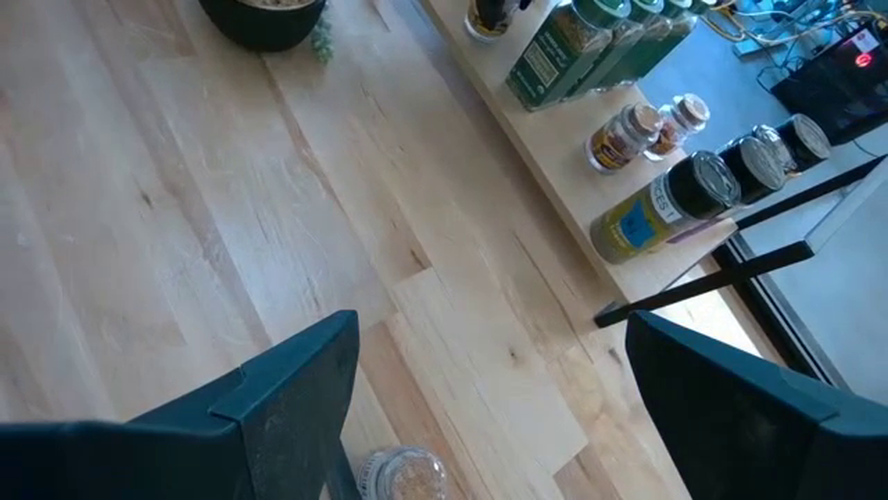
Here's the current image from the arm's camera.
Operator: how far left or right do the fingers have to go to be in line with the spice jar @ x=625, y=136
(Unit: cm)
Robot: 13.6 centimeters to the right
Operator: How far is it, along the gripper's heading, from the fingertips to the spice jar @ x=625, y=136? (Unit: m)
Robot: 0.294 meters
